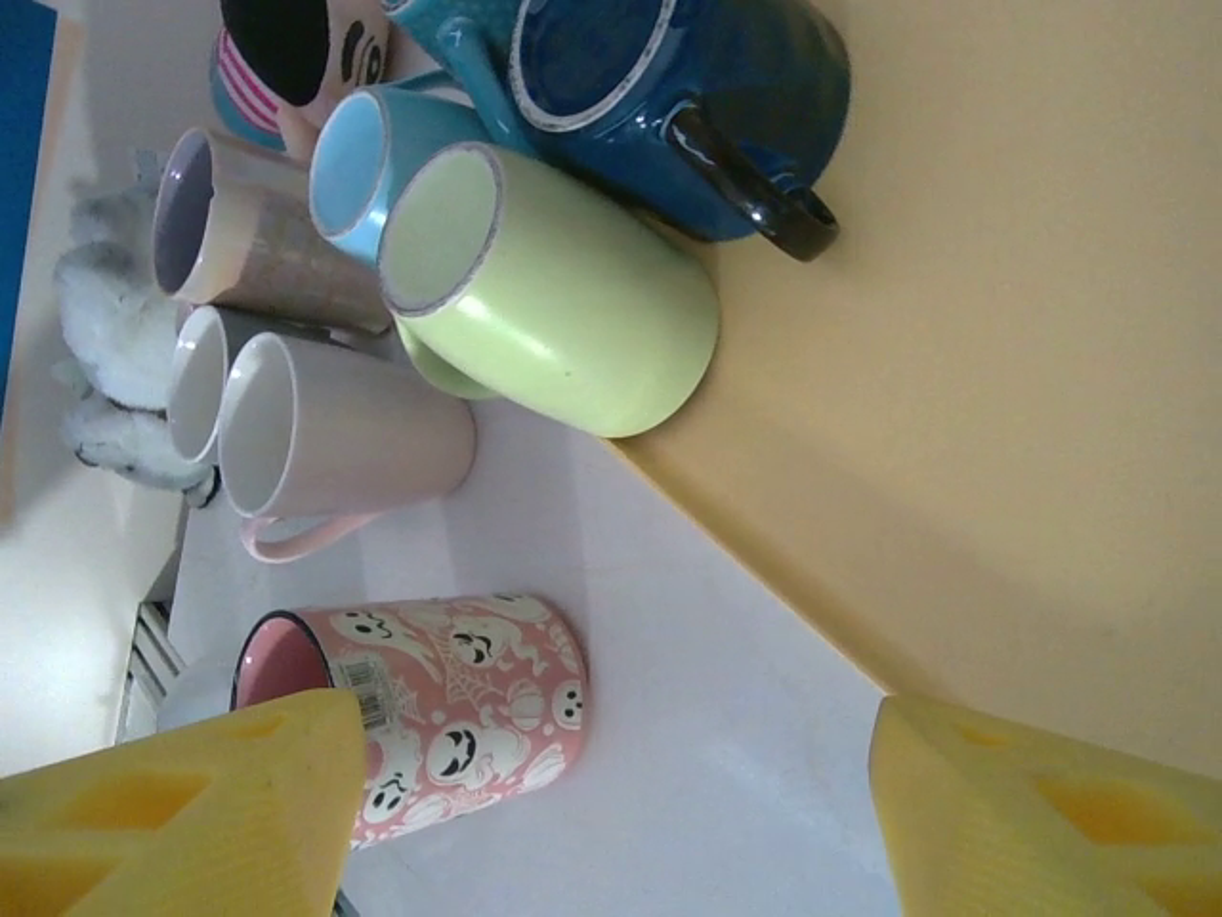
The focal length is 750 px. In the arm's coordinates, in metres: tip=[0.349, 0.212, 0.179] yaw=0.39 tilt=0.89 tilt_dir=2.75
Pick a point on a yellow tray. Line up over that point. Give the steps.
Yellow tray: at (948, 434)
Where the gripper would land: (989, 626)
Gap right in the image ≈ -0.009 m
Gap up in the image ≈ 0.057 m
Image right, in the arm's axes = (cos(yaw), sin(yaw)) = (cos(0.39), sin(0.39)) = (0.925, 0.380)
Image up, in the arm's axes = (-sin(yaw), cos(yaw)) = (-0.380, 0.925)
Move = gap right × image right + gap up × image up = -0.009 × (0.925, 0.380) + 0.057 × (-0.380, 0.925) = (-0.030, 0.049) m
New position = tip + move = (0.349, 0.212) + (-0.030, 0.049) = (0.319, 0.261) m
Length of the move = √((-0.030)² + 0.049²) = 0.057 m
Lined up already (within 0.02 m)? 0.057 ≥ 0.02, so no
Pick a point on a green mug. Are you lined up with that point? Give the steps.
Green mug: at (531, 295)
Where the gripper would land: (989, 626)
Gap right in the image ≈ -0.098 m
Gap up in the image ≈ 0.098 m
Image right, in the arm's axes = (cos(yaw), sin(yaw)) = (cos(0.39), sin(0.39)) = (0.925, 0.380)
Image up, in the arm's axes = (-sin(yaw), cos(yaw)) = (-0.380, 0.925)
Move = gap right × image right + gap up × image up = -0.098 × (0.925, 0.380) + 0.098 × (-0.380, 0.925) = (-0.128, 0.053) m
New position = tip + move = (0.349, 0.212) + (-0.128, 0.053) = (0.221, 0.265) m
Length of the move = √((-0.128)² + 0.053²) = 0.139 m
Lined up (within 0.02 m)? 0.139 ≥ 0.02, so no
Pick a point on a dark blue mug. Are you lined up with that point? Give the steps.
Dark blue mug: at (701, 109)
Where the gripper would land: (989, 626)
Gap right in the image ≈ -0.051 m
Gap up in the image ≈ 0.147 m
Image right, in the arm's axes = (cos(yaw), sin(yaw)) = (cos(0.39), sin(0.39)) = (0.925, 0.380)
Image up, in the arm's axes = (-sin(yaw), cos(yaw)) = (-0.380, 0.925)
Move = gap right × image right + gap up × image up = -0.051 × (0.925, 0.380) + 0.147 × (-0.380, 0.925) = (-0.103, 0.117) m
New position = tip + move = (0.349, 0.212) + (-0.103, 0.117) = (0.246, 0.329) m
Length of the move = √((-0.103)² + 0.117²) = 0.156 m
Lined up (within 0.02 m)? 0.156 ≥ 0.02, so no
